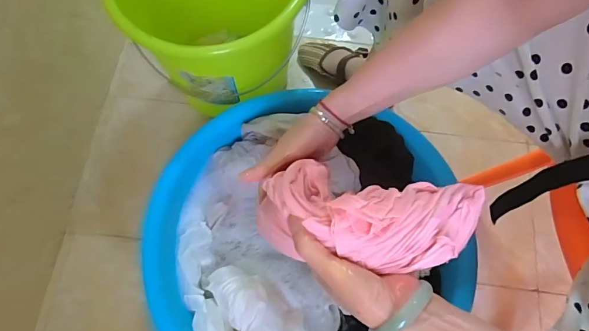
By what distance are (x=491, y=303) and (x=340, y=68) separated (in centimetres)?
54.8

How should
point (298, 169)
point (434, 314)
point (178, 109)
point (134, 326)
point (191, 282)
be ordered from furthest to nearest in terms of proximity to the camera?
1. point (178, 109)
2. point (134, 326)
3. point (191, 282)
4. point (298, 169)
5. point (434, 314)

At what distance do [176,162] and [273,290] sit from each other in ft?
0.873

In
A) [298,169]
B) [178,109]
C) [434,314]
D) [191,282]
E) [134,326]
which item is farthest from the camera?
[178,109]

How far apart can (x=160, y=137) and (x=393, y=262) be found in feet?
2.102

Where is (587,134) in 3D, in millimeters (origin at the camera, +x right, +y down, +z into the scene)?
(333, -35, 428)

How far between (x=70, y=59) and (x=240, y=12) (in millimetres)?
335

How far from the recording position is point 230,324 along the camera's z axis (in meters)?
0.559

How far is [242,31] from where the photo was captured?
816mm

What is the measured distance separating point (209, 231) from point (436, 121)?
1.737 ft

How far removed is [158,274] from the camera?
59.4cm

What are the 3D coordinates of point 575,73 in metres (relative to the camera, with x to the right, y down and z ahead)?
(0.304, -0.099, 0.406)

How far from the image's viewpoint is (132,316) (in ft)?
2.230

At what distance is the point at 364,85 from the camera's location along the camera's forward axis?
1.321ft

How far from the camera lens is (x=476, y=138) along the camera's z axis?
2.663 ft

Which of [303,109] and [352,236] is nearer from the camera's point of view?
[352,236]

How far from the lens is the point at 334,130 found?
44.8 cm

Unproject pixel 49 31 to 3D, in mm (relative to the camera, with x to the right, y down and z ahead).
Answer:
(-414, -227, 637)

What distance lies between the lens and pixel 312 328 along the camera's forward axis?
0.599 metres

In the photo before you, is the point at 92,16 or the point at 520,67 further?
the point at 92,16

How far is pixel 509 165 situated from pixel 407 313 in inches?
17.82

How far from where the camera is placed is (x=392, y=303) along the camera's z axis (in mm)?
303
